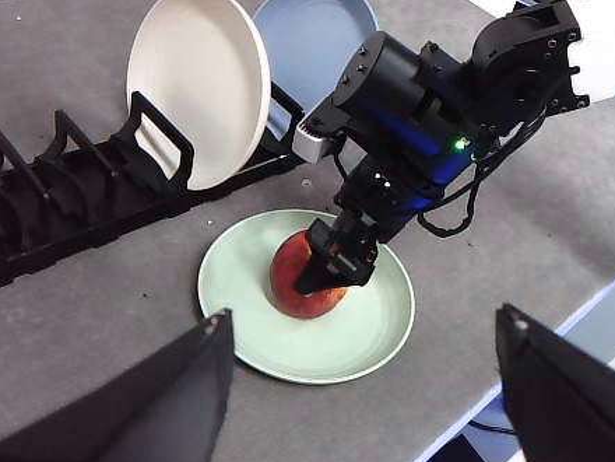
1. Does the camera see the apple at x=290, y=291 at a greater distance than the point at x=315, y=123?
Yes
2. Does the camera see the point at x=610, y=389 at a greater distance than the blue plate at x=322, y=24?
No
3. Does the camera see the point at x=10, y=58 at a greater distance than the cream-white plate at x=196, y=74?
Yes
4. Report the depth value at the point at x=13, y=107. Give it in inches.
Around 28.6 in
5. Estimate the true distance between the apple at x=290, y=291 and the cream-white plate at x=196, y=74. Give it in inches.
Around 10.1 in
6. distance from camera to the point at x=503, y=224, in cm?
Around 73.6 cm
